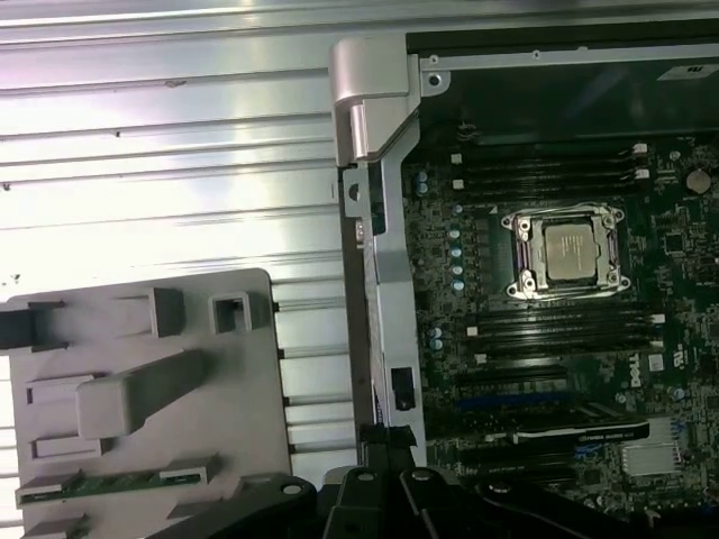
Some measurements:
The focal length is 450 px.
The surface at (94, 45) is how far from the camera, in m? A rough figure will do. Somewhere near 0.38 m.
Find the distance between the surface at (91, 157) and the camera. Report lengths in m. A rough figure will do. Close to 0.38 m.
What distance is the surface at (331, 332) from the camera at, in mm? Roughly 373 mm from the viewpoint.
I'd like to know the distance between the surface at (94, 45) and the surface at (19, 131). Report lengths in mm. 98 mm
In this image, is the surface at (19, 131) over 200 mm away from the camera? Yes.
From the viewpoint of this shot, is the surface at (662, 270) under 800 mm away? Yes.
